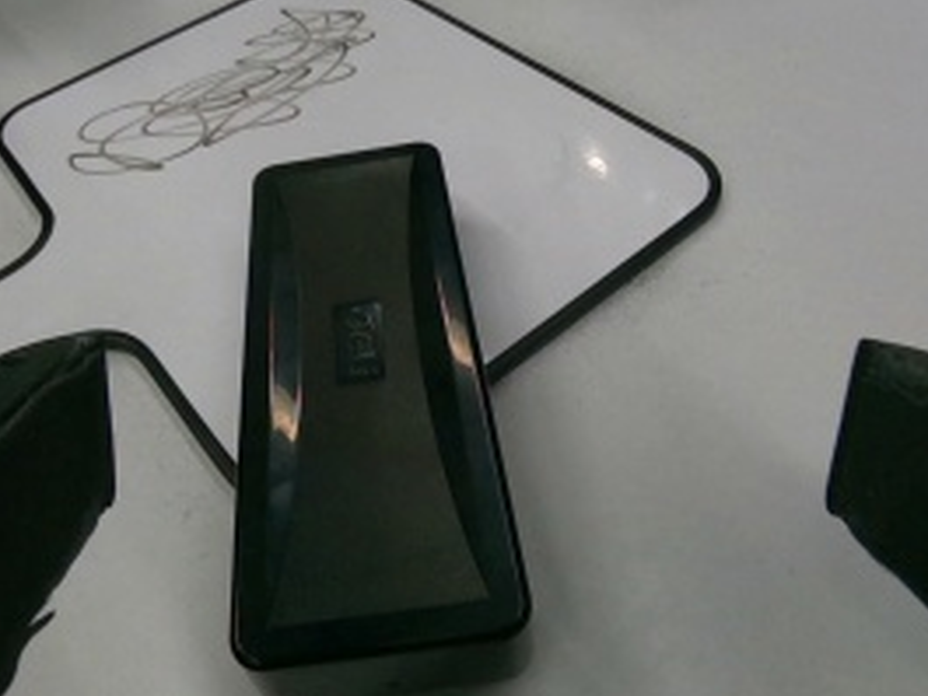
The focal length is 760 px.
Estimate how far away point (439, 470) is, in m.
0.138
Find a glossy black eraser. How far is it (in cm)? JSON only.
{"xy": [372, 407], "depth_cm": 14.8}
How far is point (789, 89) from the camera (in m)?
0.244
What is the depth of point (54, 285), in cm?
22.0
